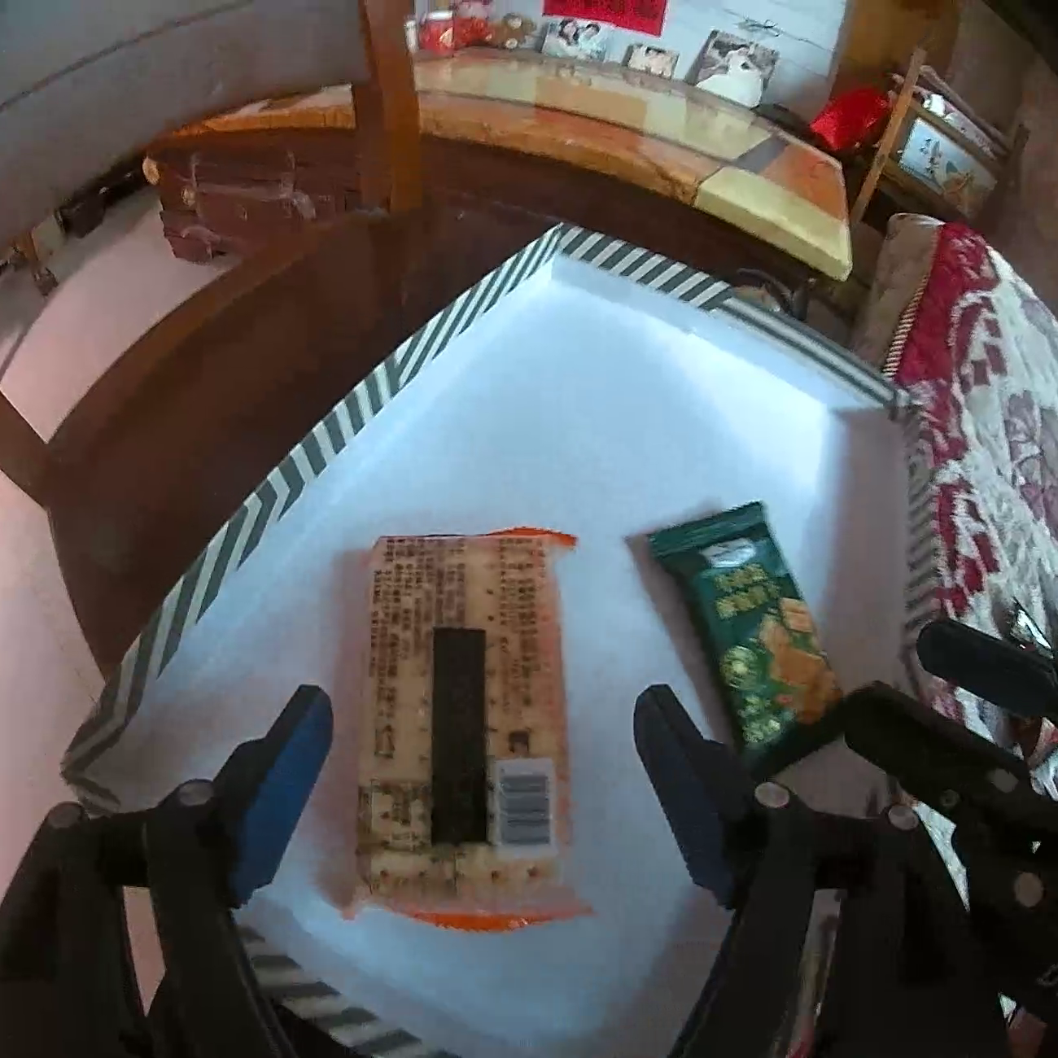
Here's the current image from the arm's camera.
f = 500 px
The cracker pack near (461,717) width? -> 5.4 centimeters
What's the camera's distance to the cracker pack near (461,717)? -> 12.7 centimeters
